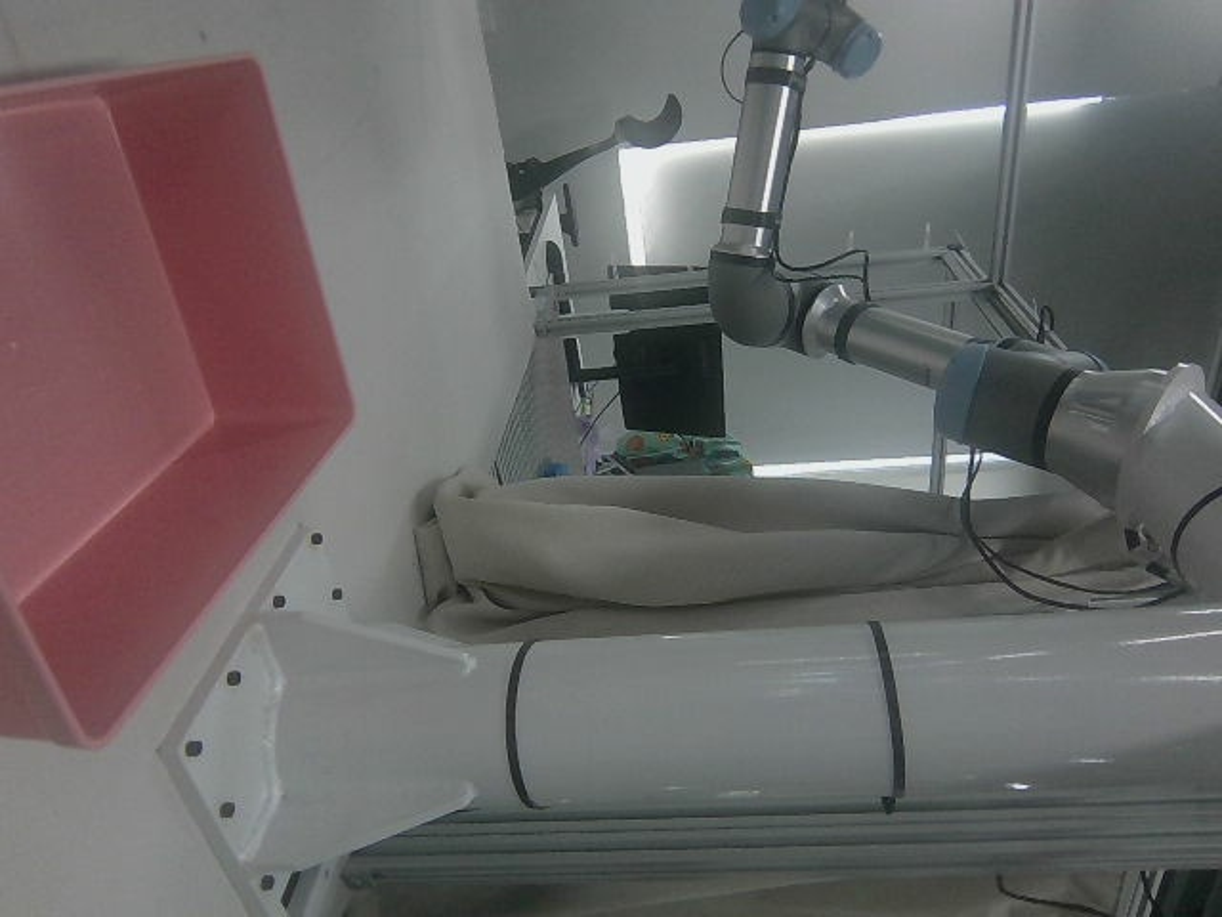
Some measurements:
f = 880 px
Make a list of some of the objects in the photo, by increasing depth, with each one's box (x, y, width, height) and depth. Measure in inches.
pink plastic bin: [0, 59, 353, 688], 22.8 in
metal frame: [344, 800, 878, 86], 27.2 in
beige cloth: [418, 472, 728, 170], 38.8 in
metal frame: [531, 0, 508, 493], 62.7 in

